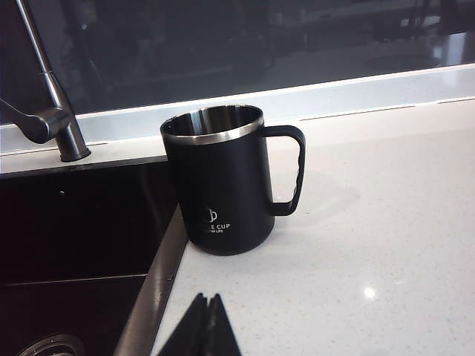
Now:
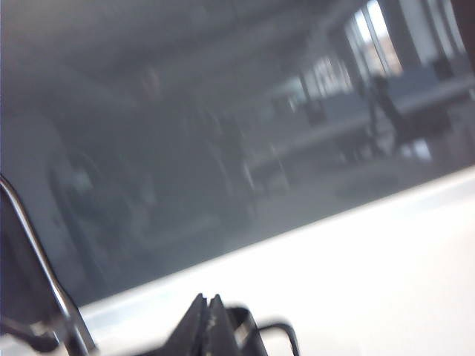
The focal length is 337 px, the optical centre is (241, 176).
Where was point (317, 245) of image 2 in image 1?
[337, 102]
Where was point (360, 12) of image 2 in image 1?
out of view
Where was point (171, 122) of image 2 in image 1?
out of view
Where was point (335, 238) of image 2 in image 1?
[359, 99]
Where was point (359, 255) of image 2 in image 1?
[379, 120]
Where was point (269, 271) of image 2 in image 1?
[278, 120]
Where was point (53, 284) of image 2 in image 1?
[46, 72]
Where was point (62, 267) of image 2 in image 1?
[59, 63]
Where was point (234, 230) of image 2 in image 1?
[251, 66]
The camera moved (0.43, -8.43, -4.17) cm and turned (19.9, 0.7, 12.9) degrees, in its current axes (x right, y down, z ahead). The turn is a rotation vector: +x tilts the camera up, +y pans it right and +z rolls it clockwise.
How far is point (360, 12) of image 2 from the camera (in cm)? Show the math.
Same point in image 1: out of view, so can't triangulate
Depth by eye ≈ 60.8 cm
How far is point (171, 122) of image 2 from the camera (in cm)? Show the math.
Same point in image 1: out of view, so can't triangulate
Depth by eye ≈ 62.4 cm
